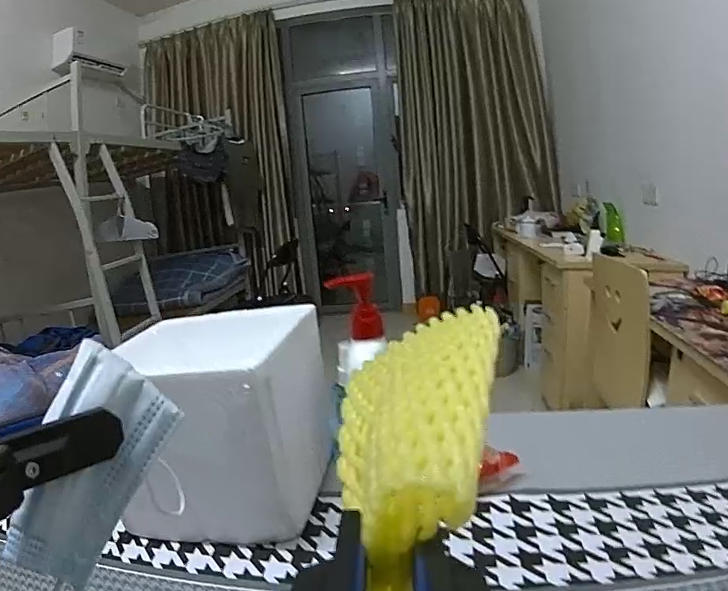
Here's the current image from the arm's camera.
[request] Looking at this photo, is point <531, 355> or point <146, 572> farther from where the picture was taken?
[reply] Point <531, 355>
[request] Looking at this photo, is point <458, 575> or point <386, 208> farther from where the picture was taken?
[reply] Point <386, 208>
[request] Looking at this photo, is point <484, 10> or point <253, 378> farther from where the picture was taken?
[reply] Point <484, 10>
